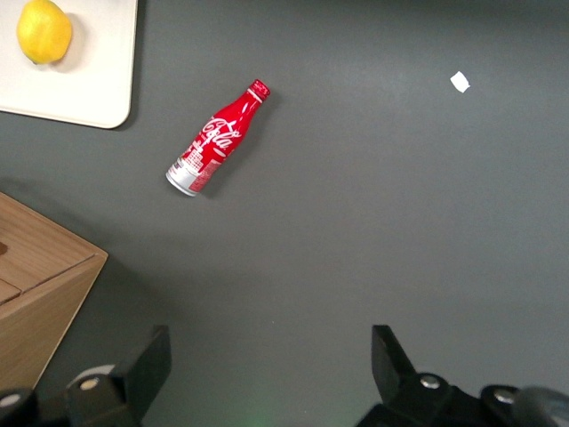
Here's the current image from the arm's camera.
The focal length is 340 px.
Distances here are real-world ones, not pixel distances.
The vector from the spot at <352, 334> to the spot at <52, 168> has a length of 546 mm.
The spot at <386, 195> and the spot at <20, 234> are 528 mm apart.
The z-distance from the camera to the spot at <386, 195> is 535 mm.
